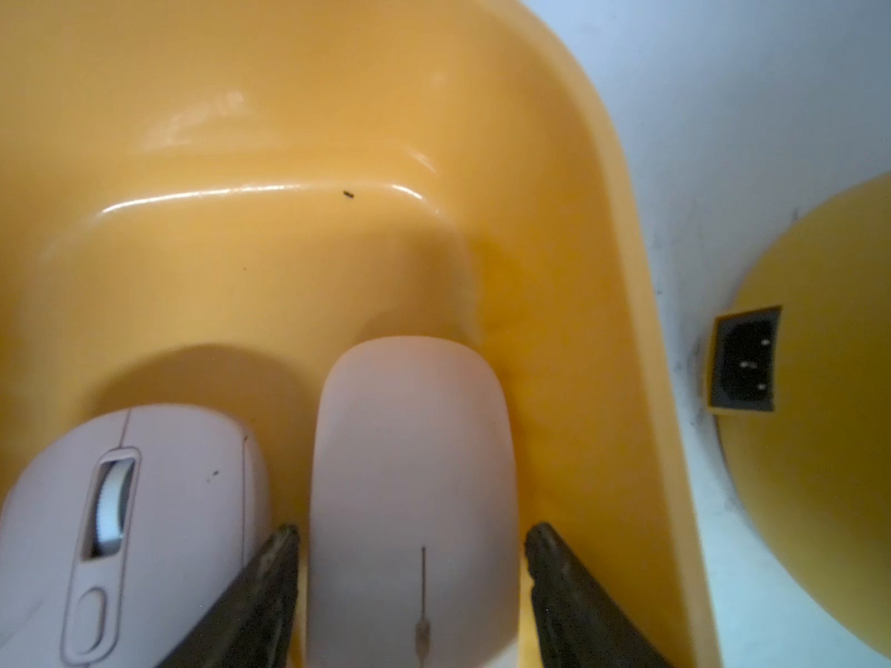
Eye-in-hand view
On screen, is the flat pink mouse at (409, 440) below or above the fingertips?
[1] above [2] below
1
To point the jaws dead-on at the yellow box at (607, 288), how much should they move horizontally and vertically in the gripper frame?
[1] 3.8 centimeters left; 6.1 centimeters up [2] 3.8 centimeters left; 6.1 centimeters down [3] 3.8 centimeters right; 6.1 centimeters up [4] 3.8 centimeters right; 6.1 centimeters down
3
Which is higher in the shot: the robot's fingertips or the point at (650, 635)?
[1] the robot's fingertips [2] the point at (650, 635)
1
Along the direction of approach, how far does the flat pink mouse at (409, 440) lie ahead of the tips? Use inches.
0.6 inches
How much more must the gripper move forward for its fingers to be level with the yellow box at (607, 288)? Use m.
0.008 meters
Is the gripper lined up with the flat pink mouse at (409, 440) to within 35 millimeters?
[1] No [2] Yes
2
